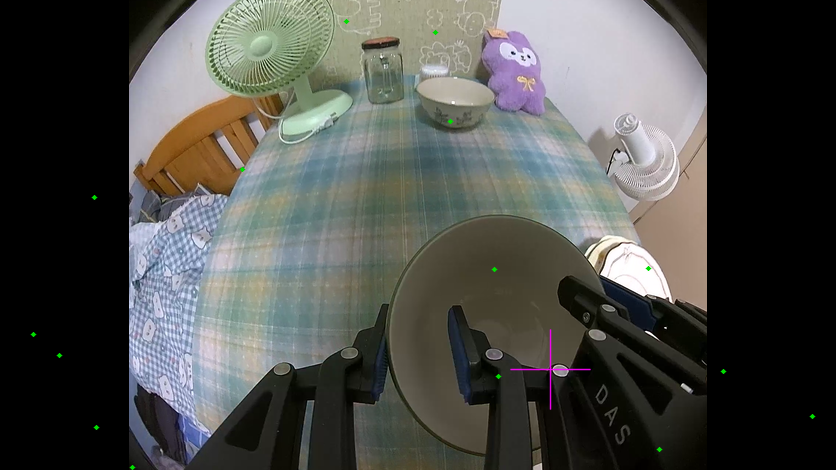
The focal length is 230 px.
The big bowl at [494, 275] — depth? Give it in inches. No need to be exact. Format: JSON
{"value_in": 5}
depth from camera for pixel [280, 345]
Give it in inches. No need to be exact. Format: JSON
{"value_in": 7}
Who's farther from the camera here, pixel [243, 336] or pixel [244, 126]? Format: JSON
{"value": "pixel [244, 126]"}
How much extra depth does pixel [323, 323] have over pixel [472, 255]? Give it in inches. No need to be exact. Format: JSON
{"value_in": 3}
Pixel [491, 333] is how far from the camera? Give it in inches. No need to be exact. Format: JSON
{"value_in": 5}
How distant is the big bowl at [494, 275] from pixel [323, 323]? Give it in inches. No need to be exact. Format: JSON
{"value_in": 7}
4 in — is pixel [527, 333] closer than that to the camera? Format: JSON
{"value": false}
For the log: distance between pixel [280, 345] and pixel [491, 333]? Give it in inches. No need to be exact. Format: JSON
{"value_in": 8}
